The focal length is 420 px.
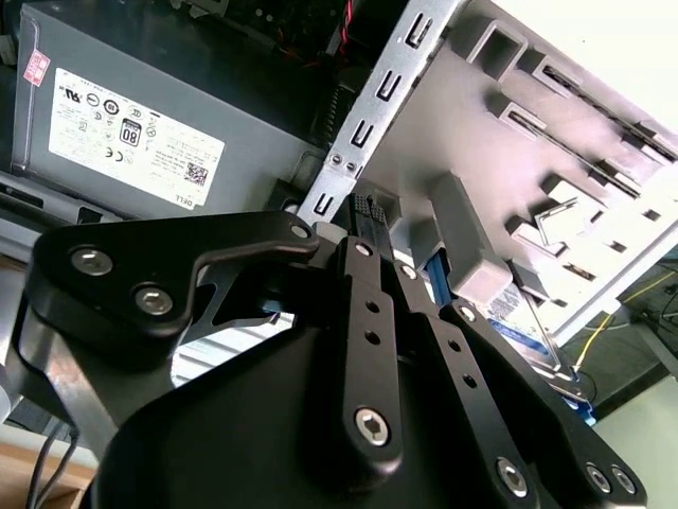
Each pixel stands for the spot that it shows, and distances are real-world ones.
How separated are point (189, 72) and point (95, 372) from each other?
0.167 meters

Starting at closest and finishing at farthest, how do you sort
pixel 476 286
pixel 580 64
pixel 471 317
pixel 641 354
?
pixel 471 317 → pixel 476 286 → pixel 580 64 → pixel 641 354

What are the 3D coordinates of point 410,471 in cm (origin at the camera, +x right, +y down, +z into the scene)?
(1.2, 3.6, 6.9)

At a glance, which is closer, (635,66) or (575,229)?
(635,66)

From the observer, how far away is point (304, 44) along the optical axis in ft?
0.977

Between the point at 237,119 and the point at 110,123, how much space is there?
60 millimetres

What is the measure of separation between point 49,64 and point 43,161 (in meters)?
0.049

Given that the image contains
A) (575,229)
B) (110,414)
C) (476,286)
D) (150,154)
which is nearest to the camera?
(110,414)

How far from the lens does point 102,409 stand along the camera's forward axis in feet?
0.209

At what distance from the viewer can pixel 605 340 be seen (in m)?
1.569

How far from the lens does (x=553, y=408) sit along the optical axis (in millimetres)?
93

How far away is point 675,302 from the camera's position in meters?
1.461

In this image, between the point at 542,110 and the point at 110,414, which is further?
the point at 542,110

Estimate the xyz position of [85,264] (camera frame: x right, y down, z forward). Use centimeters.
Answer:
(-4.4, 0.2, 7.2)

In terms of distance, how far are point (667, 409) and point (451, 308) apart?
6.553 ft

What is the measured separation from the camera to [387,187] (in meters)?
0.374

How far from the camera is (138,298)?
0.071m

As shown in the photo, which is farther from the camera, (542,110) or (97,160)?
(542,110)

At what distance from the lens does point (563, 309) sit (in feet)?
1.479

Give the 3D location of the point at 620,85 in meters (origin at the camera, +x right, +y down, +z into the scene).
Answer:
(0.221, -0.131, 0.324)

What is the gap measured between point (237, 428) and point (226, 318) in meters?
0.046

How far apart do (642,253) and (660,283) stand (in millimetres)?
1300

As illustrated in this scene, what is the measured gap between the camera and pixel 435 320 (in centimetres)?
10.4
